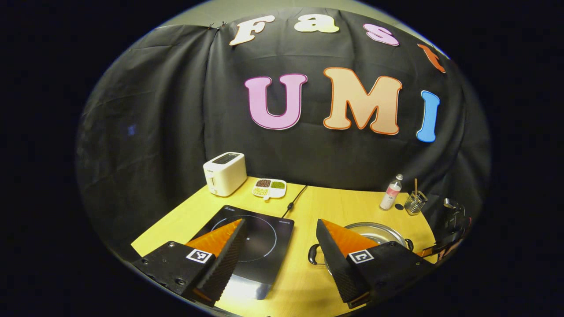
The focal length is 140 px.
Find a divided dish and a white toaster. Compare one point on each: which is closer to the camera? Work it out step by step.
Divided dish: at (269, 188), depth ~ 64.0 cm
White toaster: at (224, 173), depth ~ 53.7 cm
Depths: 53.7 < 64.0
Closer to the camera: white toaster
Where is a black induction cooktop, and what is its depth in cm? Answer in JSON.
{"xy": [264, 246], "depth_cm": 30.6}
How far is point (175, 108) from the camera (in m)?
0.528
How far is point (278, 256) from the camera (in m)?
0.279
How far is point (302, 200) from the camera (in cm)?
57.8
